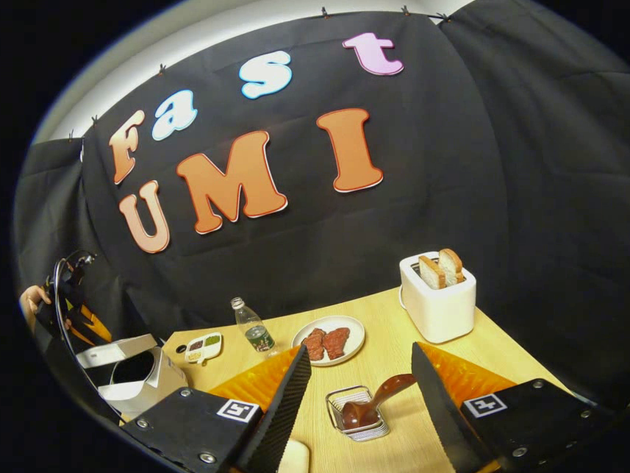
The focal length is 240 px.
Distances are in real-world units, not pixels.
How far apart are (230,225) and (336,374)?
640mm

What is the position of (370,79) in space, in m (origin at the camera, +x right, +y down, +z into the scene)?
(0.165, -0.652, 0.656)

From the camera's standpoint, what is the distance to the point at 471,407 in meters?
0.049

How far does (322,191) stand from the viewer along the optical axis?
77.3cm

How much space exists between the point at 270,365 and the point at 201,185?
0.818m

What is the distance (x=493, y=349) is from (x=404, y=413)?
242mm

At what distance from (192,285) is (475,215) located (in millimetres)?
1207

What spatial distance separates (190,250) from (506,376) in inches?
41.87

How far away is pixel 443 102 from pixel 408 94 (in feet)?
0.469

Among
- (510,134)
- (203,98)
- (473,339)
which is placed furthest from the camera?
(203,98)

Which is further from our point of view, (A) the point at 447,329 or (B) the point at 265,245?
(B) the point at 265,245

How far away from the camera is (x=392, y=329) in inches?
21.42

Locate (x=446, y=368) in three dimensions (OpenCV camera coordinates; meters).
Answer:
(0.065, 0.079, 0.089)

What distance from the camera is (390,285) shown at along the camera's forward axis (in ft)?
2.782

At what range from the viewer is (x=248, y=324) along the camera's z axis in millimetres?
532

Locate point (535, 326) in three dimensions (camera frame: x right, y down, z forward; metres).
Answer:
(0.860, 0.418, 0.555)

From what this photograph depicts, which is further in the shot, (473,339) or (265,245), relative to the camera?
(265,245)

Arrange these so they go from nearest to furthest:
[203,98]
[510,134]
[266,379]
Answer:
[266,379] < [510,134] < [203,98]

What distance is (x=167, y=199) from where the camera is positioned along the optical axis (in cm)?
79.8

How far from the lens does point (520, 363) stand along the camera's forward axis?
253 millimetres

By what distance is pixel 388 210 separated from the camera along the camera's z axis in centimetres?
77.9

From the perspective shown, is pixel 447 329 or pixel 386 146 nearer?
pixel 447 329

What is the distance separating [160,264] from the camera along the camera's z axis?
89.3 cm
